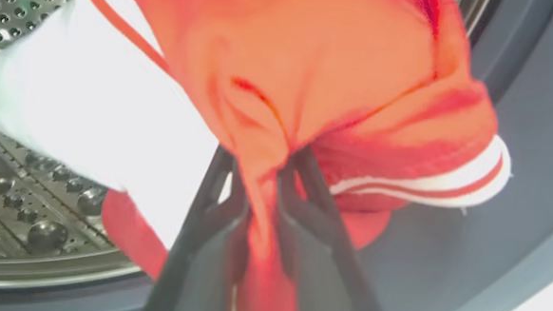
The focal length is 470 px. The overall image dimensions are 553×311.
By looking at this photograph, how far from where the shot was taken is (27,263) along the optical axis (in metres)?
0.235

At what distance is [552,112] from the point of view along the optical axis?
6.71 inches

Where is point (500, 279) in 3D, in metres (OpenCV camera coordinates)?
(0.081, 0.044, 0.175)

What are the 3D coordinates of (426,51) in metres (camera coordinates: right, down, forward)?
(0.033, -0.023, 0.104)

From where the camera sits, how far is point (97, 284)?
0.780 feet

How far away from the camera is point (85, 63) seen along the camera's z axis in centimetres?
12.0

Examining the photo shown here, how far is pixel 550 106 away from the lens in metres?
0.172

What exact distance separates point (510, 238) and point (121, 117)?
14.4cm

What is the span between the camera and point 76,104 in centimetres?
12.7

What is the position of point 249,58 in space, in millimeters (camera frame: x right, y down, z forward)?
(-6, -19, 92)

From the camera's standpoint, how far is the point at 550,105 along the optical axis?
172mm

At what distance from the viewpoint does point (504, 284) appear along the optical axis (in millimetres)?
173

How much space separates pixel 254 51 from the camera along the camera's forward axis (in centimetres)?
9.3
